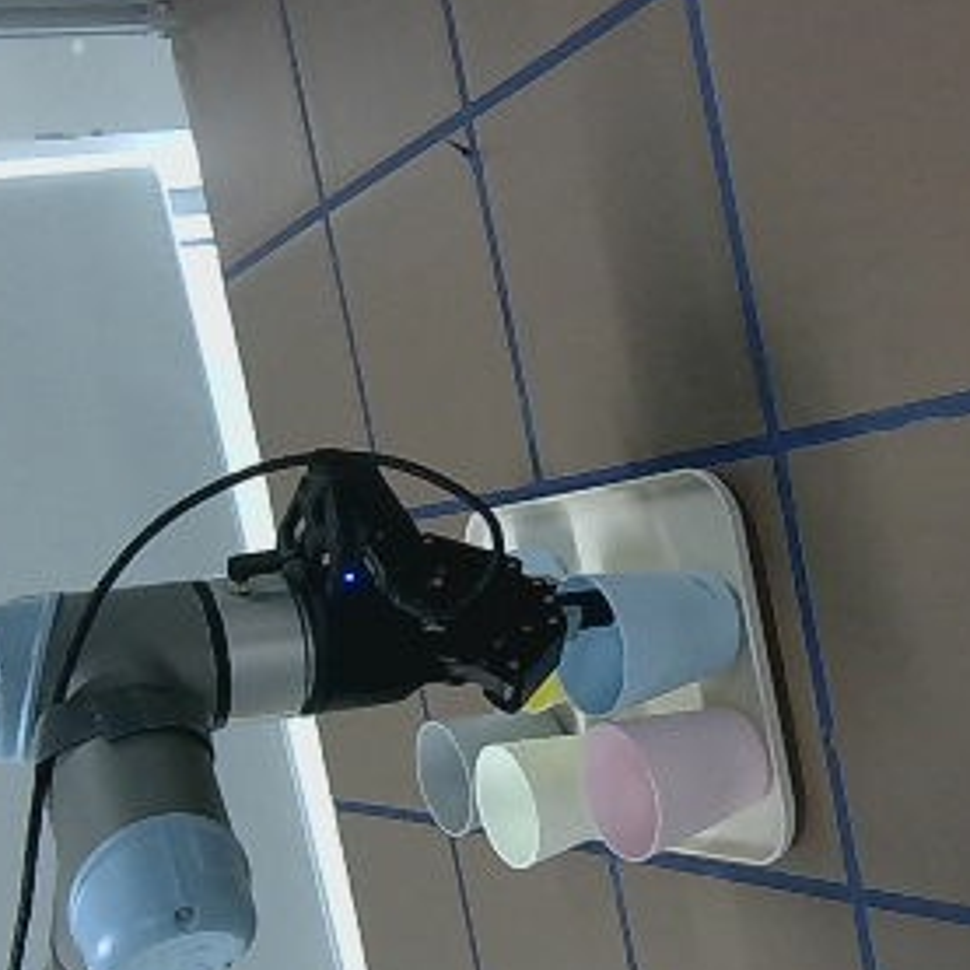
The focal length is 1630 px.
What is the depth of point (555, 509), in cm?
102.1
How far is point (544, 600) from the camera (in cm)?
83.0
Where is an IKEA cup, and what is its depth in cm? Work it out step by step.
Location: (670, 775)
Opposite edges: (590, 794), (771, 774)
Size in pixels = √((771 - 590)² + (794 - 774)²) = 182 px
Physical size ≈ 9.7 cm
Depth = focal length · physical size / size in pixels = 1630 · 9.7 / 182 = 86.9 cm
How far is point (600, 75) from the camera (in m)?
0.883
